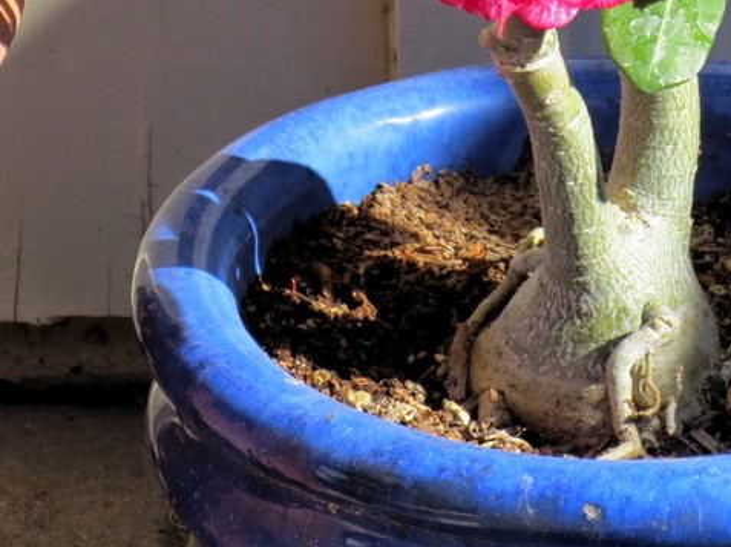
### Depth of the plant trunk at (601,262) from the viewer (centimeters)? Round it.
It's roughly 72cm from the lens.

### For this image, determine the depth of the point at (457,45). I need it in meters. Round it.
I'd say 1.01m.

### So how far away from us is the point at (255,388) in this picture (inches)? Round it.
About 25in.

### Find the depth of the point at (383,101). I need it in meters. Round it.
That's 0.83m.

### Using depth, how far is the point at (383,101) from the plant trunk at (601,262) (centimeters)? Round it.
That's roughly 14cm.

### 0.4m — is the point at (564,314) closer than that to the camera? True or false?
False

